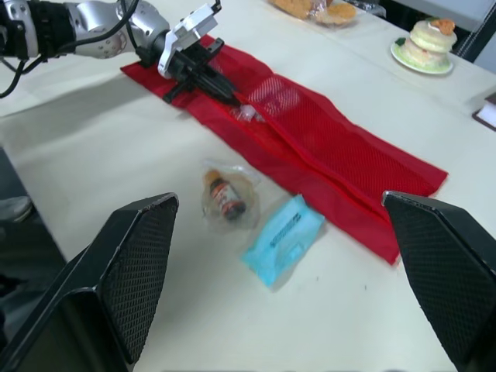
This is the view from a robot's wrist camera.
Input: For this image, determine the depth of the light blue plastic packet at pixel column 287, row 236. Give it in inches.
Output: 11.9 inches
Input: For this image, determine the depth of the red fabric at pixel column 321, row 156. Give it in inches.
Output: 15.4 inches
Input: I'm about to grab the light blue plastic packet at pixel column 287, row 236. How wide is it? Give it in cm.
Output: 4.8 centimetres
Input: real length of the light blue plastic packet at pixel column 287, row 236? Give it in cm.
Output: 8.9 centimetres
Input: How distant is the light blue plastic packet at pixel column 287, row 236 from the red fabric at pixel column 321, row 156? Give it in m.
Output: 0.137 metres
